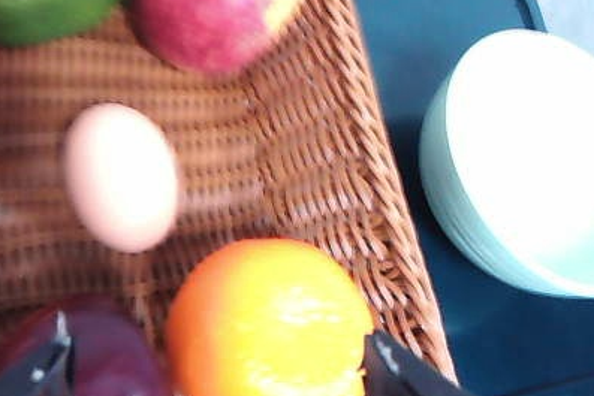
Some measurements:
In the frame, the egg relative to the orange at (271, 322) is on the left.
Sliding the egg over to the orange at (271, 322) would move it in the image in this vertical direction: down.
